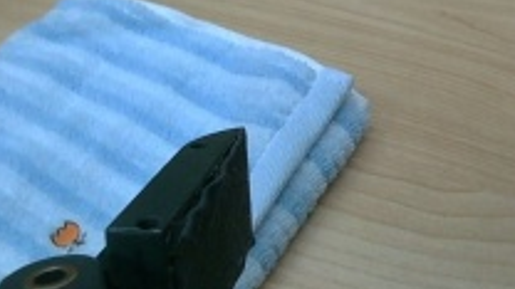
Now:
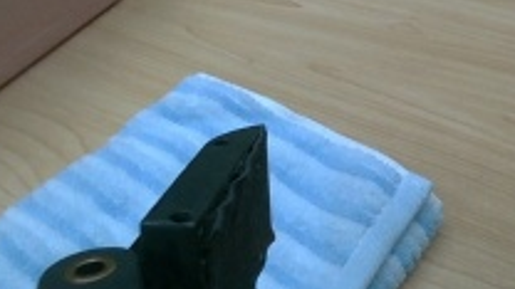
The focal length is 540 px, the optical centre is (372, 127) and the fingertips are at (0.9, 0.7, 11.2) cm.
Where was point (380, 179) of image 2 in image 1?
[289, 76]
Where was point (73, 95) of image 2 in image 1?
out of view
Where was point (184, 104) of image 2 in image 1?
[63, 20]
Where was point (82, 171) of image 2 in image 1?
out of view
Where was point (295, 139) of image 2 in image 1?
[195, 46]
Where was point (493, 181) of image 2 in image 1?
[430, 78]
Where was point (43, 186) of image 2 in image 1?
out of view
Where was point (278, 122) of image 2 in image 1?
[175, 30]
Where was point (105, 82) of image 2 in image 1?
out of view
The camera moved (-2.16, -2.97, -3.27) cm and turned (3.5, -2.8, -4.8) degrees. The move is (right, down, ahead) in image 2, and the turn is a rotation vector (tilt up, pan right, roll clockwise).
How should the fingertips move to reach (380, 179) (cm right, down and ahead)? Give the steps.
Same point in image 1: (289, 76)
Lens distortion: small
With the camera's turn undone = (289, 76) rotated by (-3.5, 2.8, 4.8) degrees = (319, 104)
Parallax in y = 104 - 179 = -75 px
Pixels from centre = 104 - 127 = -23 px
Depth = (focal length * move down - pixels from centre * move ahead) / parallax = (540 * (-2.97) - (-23) * (-3.27)) / (-75) = (-1603.8 - 75.21) / (-75) = -1679.01 / (-75) = 22.4 cm
Right of the camera = (x - centre x) * depth / focal length = (380 - 372) * 22.4 / 540 = 0.3 cm
Down from the camera = (y - centre y) * depth / focal length = (179 - 127) * 22.4 / 540 = 2.2 cm
Offset = (right, down, depth) - fingertips = (0.3, 2.2, 22.4) - (0.9, 0.7, 11.2) = (-0.6, 1.5, 11.2) cm
Would the fingertips close on that exact spot? no
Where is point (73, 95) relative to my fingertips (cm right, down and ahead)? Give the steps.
Same point in image 1: out of view, so can't triangulate
Depth: about 30.1 cm
Right of the camera = (x - centre x) * depth / focal length = (73 - 372) * 30.1 / 540 = -16.7 cm
Down from the camera = (y - centre y) * depth / focal length = (95 - 127) * 30.1 / 540 = -1.8 cm
Offset = (right, down, depth) - fingertips = (-16.7, -1.8, 30.1) - (0.9, 0.7, 11.2) = (-17.6, -2.5, 18.9) cm
Would the fingertips close on that exact spot? no
